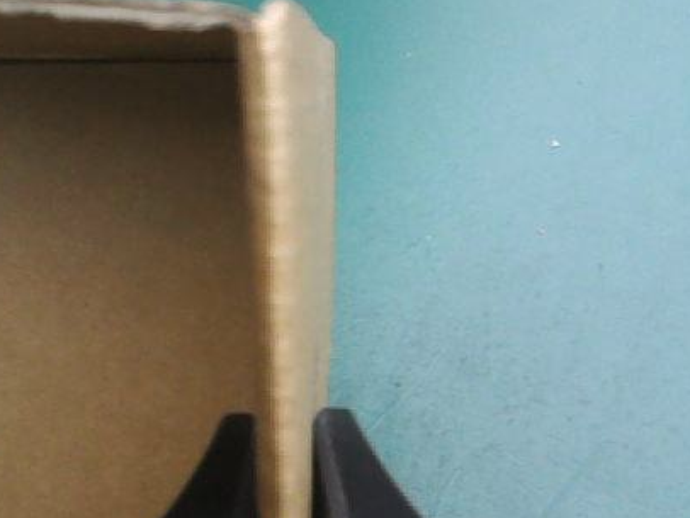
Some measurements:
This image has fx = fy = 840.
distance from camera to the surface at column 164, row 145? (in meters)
0.164 meters
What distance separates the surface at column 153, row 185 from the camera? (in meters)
0.165 meters
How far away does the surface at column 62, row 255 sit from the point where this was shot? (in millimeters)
166 millimeters
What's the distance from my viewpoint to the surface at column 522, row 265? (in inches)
17.2 inches
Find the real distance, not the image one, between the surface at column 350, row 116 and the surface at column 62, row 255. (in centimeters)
32.3 centimeters
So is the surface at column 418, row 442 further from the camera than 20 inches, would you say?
No
